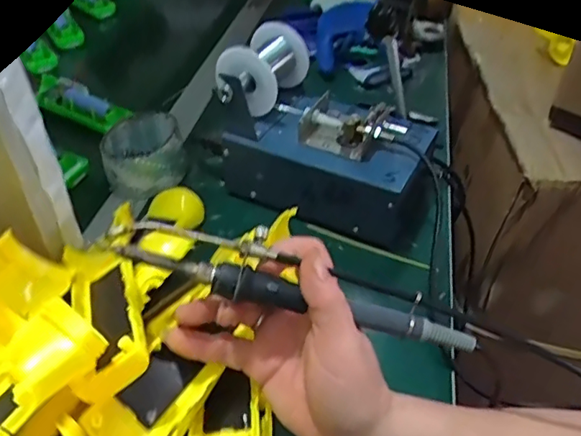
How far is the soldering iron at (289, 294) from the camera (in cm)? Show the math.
Edges: (116, 253), (468, 334)
Actual size across the line of sight ≈ 19.9 cm
Apparent size = √((468 - 116)² + (334 - 253)²) = 361 px
Focal length ≈ 560 px
Depth = focal length × actual size / apparent size = 560 × 19.9 / 361 = 30.9 cm
